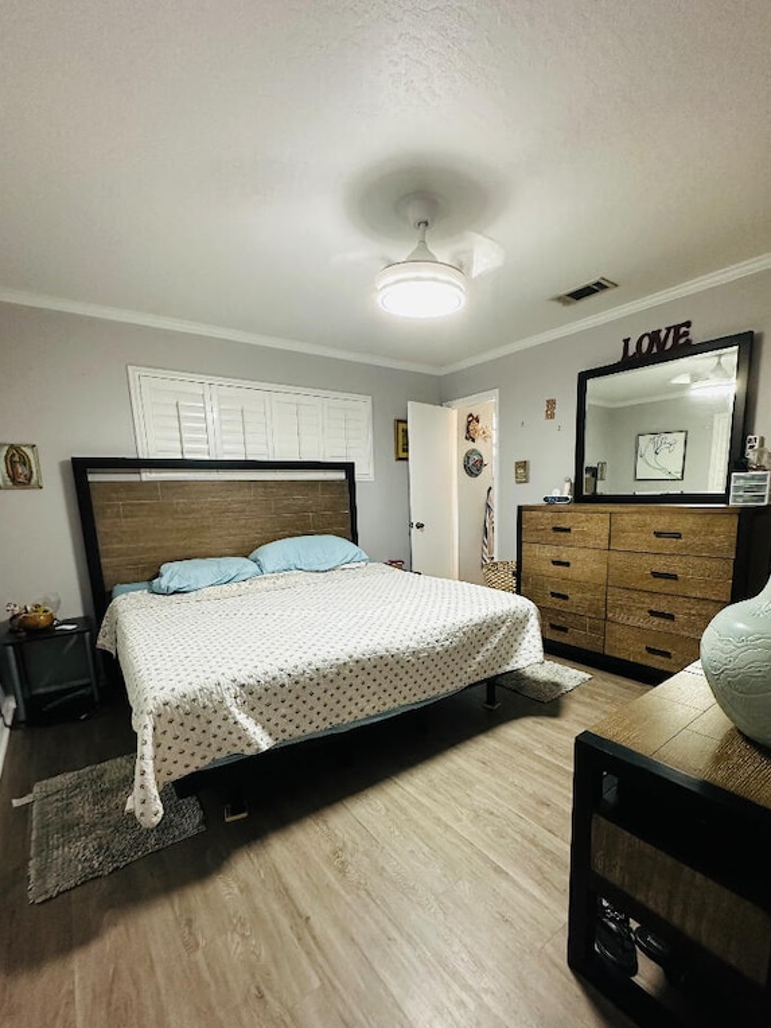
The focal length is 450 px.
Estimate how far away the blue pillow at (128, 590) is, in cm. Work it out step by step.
Edge pixels: (111, 592), (150, 583)
Actual size ≈ 26.7 cm
Size in pixels = √((150 - 111)² + (592 - 583)²) = 40 px
Depth = focal length × actual size / size in pixels = 450 × 26.7 / 40 = 300.4 cm
